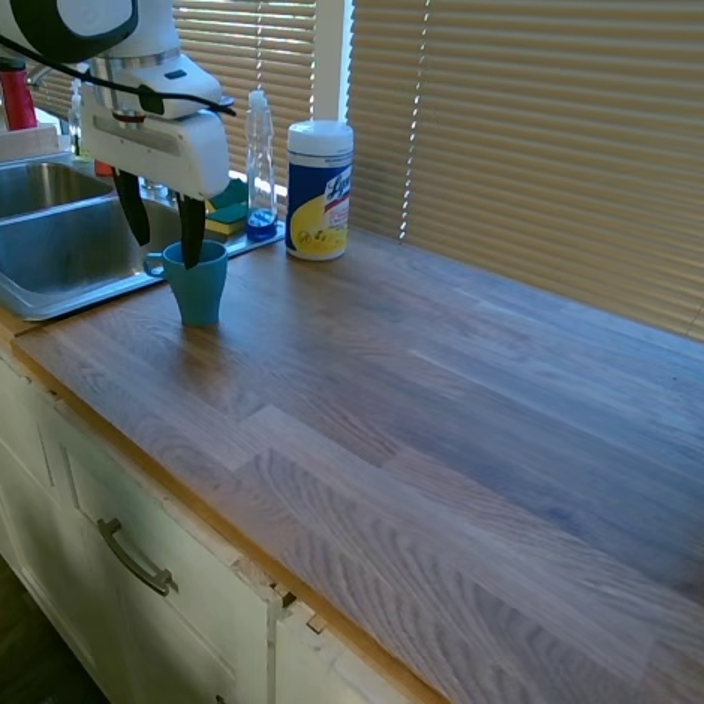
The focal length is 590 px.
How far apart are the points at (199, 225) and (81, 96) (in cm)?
18.2
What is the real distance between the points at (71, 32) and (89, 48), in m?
0.021
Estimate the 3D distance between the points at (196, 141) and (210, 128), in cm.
2.1
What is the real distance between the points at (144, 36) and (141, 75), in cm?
3.1
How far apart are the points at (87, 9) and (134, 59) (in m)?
0.079
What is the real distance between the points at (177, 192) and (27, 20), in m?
0.206
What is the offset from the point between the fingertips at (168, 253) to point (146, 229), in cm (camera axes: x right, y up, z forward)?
-2.9, 3.0, 1.3
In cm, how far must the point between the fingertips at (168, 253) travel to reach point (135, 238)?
4.7
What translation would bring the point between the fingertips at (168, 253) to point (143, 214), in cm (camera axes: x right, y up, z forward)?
-3.0, 4.5, 0.1
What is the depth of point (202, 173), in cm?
54.4
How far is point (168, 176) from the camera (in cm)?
58.2
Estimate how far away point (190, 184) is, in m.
0.564
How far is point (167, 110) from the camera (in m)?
0.514
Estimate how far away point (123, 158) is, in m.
0.620
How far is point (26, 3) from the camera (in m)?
0.417
